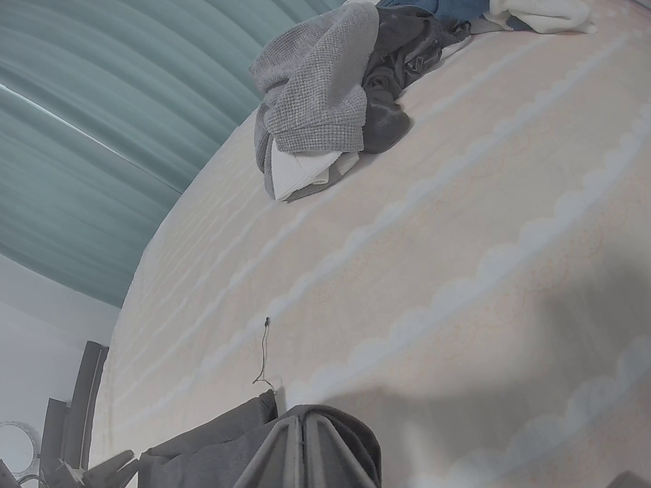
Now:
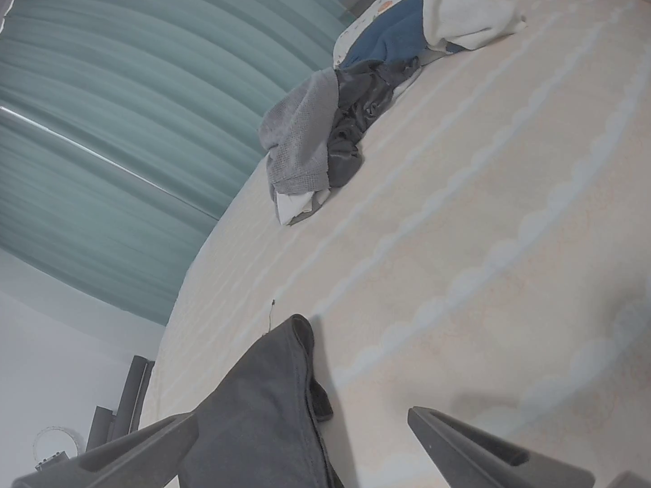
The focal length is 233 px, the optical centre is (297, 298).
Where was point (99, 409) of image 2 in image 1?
[52, 401]
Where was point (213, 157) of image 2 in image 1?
[184, 123]
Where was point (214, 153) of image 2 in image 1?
[184, 119]
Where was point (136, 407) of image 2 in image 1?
[90, 401]
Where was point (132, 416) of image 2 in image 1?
[86, 410]
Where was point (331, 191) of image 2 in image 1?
[362, 158]
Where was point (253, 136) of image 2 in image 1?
[231, 103]
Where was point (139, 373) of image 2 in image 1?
[93, 361]
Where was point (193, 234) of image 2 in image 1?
[156, 209]
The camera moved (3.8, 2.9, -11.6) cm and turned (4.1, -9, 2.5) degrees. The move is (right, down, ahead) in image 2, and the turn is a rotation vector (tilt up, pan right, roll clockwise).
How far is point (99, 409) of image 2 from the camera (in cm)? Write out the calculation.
Same point in image 1: (52, 401)
Lens distortion: too large to triangulate
Depth by eye: about 165.3 cm
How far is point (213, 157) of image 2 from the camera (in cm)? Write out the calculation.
Same point in image 1: (184, 123)
Lens distortion: too large to triangulate
Depth by eye: about 133.9 cm
